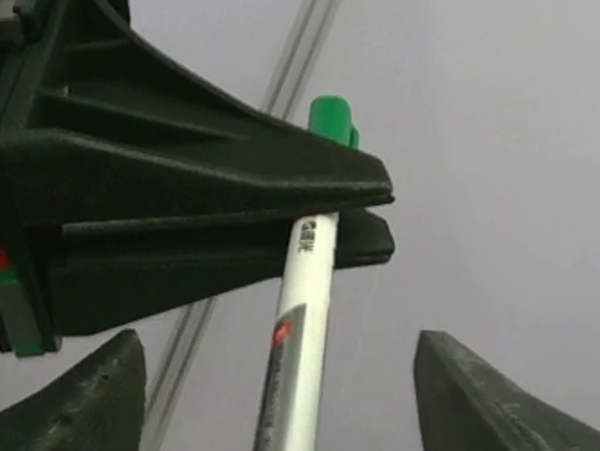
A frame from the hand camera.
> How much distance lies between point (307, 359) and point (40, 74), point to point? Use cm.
About 9.5 centimeters.
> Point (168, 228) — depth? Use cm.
About 17.7 centimeters.
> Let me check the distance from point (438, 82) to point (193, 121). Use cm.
About 70.7 centimeters.
